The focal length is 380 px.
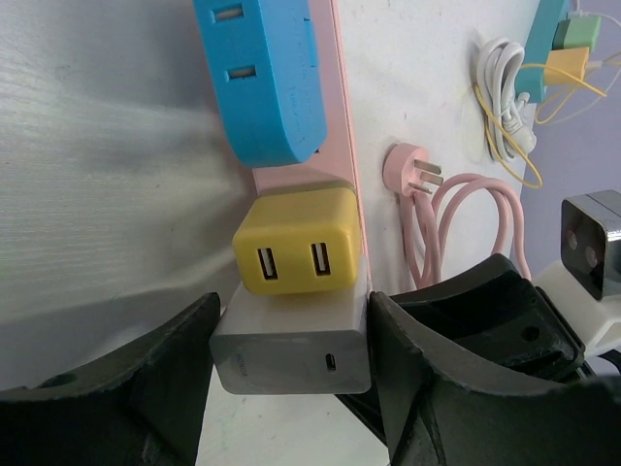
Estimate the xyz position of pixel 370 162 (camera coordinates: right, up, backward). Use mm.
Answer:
(36, 49, -255)

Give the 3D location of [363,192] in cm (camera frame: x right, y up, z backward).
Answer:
(3.1, 2.9, -25.4)

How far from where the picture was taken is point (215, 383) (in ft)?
0.60

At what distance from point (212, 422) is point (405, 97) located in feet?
0.80

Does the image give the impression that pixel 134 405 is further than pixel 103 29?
No

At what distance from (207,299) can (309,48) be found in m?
0.09

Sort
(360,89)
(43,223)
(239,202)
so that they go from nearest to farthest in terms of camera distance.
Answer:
(43,223) < (239,202) < (360,89)

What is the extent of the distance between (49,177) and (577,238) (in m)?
0.22

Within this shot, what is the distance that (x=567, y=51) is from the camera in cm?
48.0

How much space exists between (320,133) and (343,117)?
1.3 centimetres

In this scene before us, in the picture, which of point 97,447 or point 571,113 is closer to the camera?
point 97,447

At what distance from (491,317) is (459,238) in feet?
0.75

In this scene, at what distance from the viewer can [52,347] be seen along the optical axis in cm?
12.4

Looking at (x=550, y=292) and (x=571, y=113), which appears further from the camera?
(x=571, y=113)

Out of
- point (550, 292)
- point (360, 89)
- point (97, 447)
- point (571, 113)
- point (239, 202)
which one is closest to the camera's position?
point (97, 447)

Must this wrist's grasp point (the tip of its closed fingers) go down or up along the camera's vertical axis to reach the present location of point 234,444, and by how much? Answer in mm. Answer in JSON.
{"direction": "down", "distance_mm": 86}

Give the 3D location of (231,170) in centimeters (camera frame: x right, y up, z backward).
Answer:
(-3.8, 2.9, -16.8)

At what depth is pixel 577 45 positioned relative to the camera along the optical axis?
0.48 metres

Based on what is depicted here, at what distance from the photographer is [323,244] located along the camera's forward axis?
12.3cm

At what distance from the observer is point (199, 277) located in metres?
0.16

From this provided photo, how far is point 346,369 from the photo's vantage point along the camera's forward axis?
12.5cm

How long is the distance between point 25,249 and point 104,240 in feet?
0.07

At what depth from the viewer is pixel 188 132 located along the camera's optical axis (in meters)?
0.15

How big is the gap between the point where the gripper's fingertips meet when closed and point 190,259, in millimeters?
49

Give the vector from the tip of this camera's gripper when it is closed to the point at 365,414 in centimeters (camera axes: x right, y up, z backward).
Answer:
(3.3, -6.7, -4.5)

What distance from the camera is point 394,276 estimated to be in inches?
12.25

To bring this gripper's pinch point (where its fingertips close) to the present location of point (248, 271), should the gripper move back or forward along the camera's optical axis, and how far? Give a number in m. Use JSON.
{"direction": "back", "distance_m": 0.022}
